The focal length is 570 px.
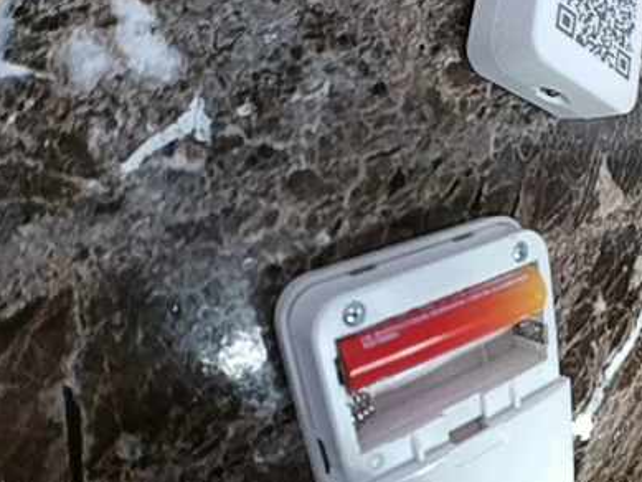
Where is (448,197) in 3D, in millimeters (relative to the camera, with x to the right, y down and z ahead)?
(25, -9, 109)

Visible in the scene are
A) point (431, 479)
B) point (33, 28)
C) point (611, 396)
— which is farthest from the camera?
point (611, 396)

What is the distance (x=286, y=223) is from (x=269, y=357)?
23mm

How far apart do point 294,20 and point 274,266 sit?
0.041 m

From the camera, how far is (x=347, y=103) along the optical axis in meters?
0.097

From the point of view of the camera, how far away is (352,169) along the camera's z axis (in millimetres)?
99

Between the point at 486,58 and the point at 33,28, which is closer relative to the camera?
the point at 33,28

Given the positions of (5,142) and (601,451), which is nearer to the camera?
(5,142)

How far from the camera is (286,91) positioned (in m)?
0.092

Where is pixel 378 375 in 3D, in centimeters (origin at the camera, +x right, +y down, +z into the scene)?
(0.9, 2.2, 8.9)

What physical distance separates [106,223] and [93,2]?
0.109ft

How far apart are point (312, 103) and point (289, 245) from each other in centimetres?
2.4

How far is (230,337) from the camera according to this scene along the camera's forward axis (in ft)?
0.299

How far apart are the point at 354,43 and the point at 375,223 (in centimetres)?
3.2

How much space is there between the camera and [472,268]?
0.096 metres

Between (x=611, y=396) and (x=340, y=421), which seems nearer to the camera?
(x=340, y=421)

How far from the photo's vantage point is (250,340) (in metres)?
0.093

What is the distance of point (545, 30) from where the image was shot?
0.292 feet

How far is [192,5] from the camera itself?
0.271 feet

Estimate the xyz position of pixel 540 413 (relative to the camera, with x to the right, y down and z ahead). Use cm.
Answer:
(4.3, 3.5, 10.4)

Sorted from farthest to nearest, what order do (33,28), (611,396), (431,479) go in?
(611,396), (431,479), (33,28)

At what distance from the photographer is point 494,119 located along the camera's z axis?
11.2 cm

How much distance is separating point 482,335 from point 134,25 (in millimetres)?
78
